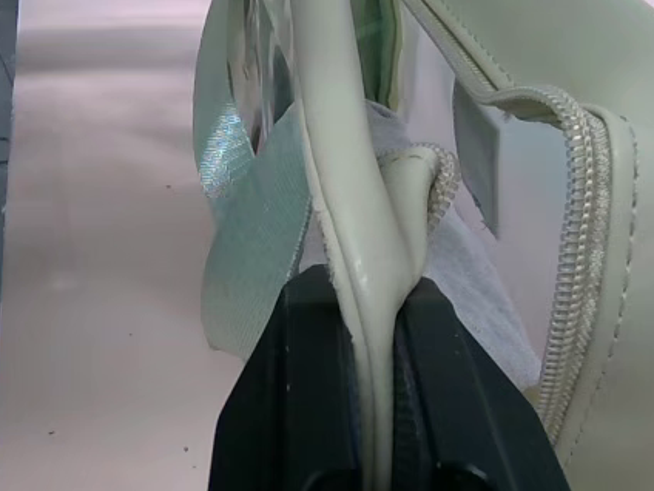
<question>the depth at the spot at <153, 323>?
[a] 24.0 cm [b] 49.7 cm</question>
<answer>a</answer>
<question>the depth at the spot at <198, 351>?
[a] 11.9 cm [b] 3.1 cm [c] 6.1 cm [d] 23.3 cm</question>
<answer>d</answer>
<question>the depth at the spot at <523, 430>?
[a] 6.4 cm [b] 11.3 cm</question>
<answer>a</answer>
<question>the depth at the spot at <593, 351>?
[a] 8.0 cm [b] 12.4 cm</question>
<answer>a</answer>
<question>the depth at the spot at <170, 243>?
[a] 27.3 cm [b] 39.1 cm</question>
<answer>a</answer>
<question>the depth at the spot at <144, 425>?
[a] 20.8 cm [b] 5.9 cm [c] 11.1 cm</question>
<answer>a</answer>
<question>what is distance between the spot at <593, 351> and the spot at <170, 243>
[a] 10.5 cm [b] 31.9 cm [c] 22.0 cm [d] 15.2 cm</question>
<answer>c</answer>
